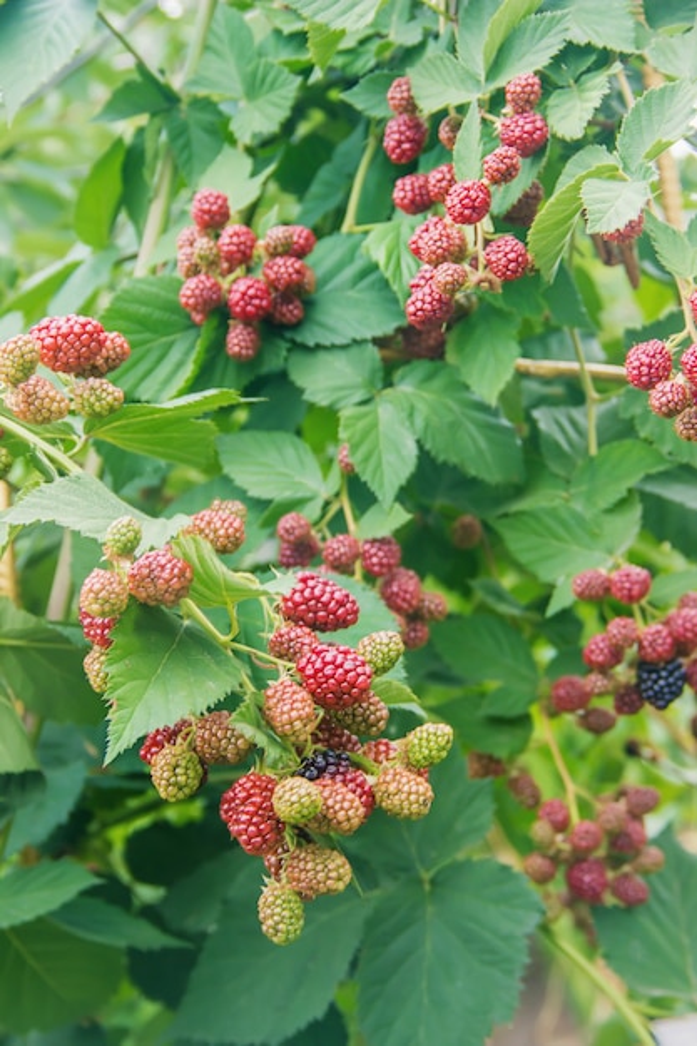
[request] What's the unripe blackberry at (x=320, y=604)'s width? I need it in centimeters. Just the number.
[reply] 1.5
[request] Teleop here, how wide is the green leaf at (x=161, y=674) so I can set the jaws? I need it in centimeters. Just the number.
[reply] 4.7
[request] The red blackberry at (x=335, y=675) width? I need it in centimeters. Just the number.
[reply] 1.9
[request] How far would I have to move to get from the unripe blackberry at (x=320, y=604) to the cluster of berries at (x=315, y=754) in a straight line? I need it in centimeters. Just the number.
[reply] 4.6
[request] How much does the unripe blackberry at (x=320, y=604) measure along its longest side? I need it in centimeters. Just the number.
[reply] 2.3
